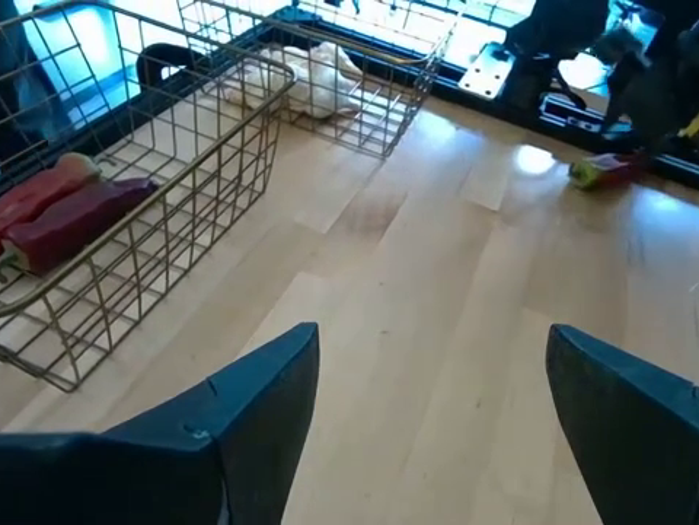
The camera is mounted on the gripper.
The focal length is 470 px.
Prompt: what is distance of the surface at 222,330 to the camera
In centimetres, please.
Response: 36.5 centimetres or so.

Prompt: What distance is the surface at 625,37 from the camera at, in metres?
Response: It's about 0.448 metres away.

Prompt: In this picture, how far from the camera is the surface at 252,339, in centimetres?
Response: Close to 36.1 centimetres.

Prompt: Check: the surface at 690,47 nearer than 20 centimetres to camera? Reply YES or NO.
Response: NO

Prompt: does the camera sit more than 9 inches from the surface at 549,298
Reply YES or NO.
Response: YES

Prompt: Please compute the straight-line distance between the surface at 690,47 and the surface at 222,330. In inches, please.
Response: ~18.4 inches

